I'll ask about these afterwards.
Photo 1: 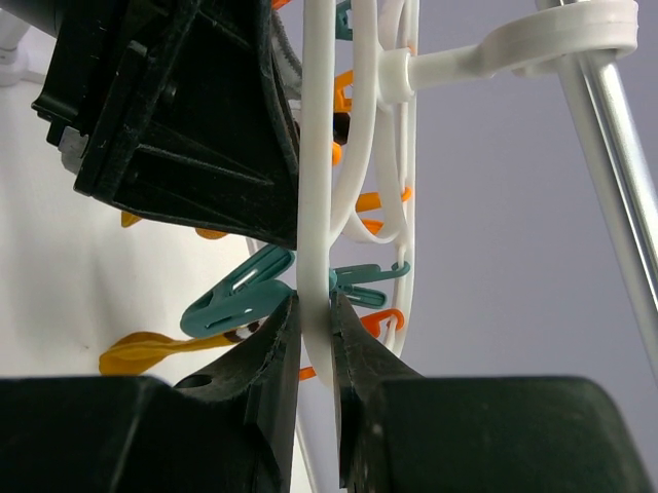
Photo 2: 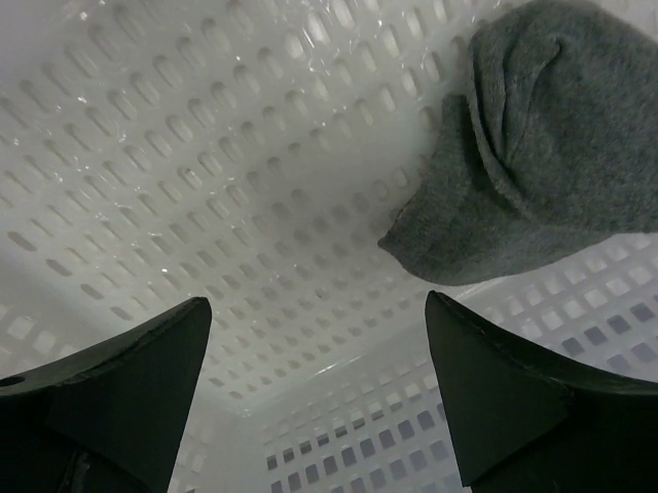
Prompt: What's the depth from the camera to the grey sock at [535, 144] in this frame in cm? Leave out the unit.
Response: 12.9

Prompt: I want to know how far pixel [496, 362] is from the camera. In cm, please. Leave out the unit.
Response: 8.5

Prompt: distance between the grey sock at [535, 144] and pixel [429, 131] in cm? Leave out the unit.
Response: 4.4

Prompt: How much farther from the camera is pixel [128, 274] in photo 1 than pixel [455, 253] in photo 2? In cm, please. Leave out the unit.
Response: 34.1

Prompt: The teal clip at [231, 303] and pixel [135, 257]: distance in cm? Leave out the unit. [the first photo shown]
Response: 41.4

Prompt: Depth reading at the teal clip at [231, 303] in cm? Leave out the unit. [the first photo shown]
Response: 16.5

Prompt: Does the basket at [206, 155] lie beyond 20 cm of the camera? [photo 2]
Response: nope

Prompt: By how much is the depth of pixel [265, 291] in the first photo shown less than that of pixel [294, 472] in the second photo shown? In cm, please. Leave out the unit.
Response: 4.2

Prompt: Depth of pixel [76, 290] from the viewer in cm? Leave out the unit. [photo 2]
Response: 17.6

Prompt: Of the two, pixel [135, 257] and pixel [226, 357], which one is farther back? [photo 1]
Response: pixel [135, 257]

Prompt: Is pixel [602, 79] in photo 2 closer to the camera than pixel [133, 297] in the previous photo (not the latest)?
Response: yep

